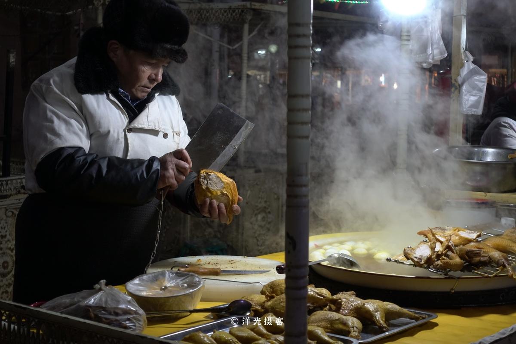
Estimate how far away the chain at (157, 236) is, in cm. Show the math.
Opposite edges: (164, 188), (146, 272)
Real size across the view: about 35.8 cm
Apparent size = sqrt((164 - 146)^2 + (272 - 188)^2) = 86 px
Focal length: about 550 px
Depth = focal length * real size / apparent size = 550 * 35.8 / 86 = 229.0 cm
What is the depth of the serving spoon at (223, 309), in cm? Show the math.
Opposite edges: (145, 313), (250, 311)
Real size across the view: about 30.2 cm
Apparent size = sqrt((250 - 145)^2 + (313 - 311)^2) = 105 px
Depth = focal length * real size / apparent size = 550 * 30.2 / 105 = 158.2 cm
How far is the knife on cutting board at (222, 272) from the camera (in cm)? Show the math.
Opposite edges: (177, 269), (264, 273)
Real size across the view: about 33.5 cm
Apparent size = sqrt((264 - 177)^2 + (273 - 269)^2) = 87 px
Depth = focal length * real size / apparent size = 550 * 33.5 / 87 = 211.8 cm
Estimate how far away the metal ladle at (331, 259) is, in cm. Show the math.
Opposite edges: (275, 266), (356, 260)
Real size across the view: about 29.4 cm
Apparent size = sqrt((356 - 275)^2 + (266 - 260)^2) = 81 px
Depth = focal length * real size / apparent size = 550 * 29.4 / 81 = 199.6 cm
